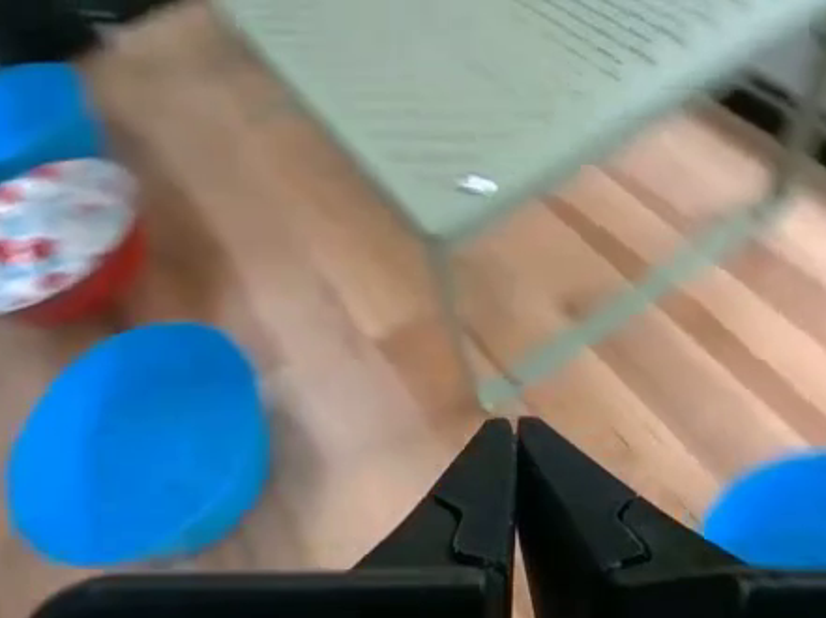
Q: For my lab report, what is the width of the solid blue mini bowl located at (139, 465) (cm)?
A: Roughly 12 cm
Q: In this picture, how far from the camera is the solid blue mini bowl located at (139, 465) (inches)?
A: Roughly 12 in
